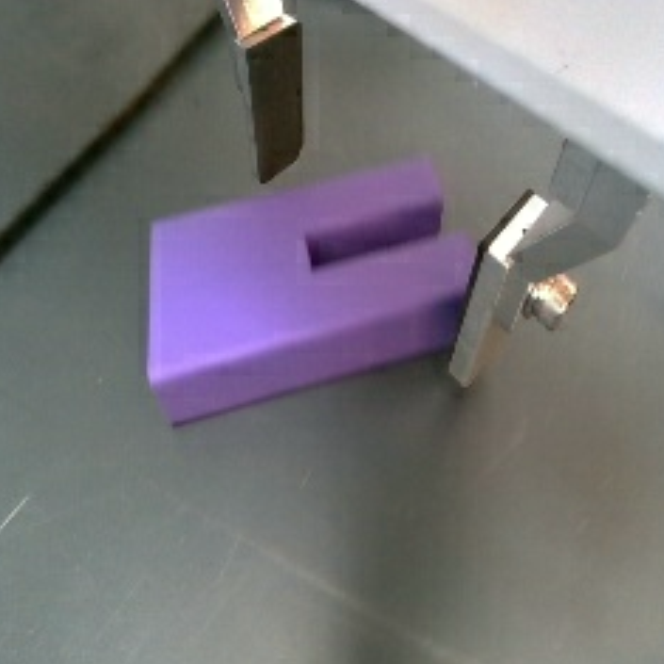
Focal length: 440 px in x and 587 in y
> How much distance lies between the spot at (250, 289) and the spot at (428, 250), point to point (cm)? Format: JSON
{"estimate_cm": 5.7}
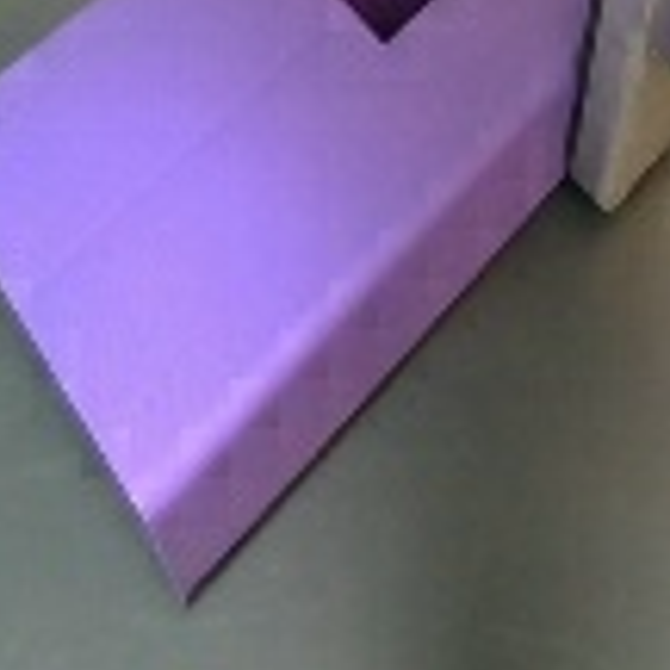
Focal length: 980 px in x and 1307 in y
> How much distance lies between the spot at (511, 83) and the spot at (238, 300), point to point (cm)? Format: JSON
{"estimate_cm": 4.4}
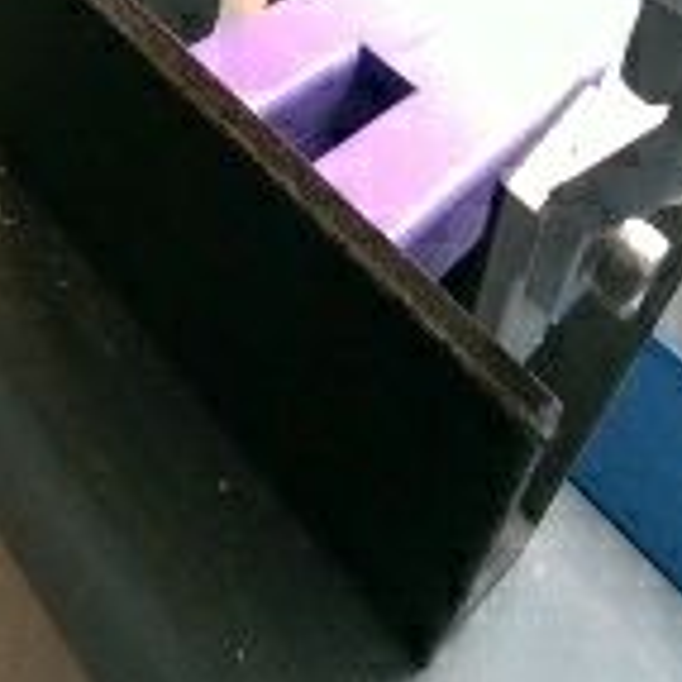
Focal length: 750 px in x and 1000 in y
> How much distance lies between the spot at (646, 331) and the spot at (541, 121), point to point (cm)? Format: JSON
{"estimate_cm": 4.3}
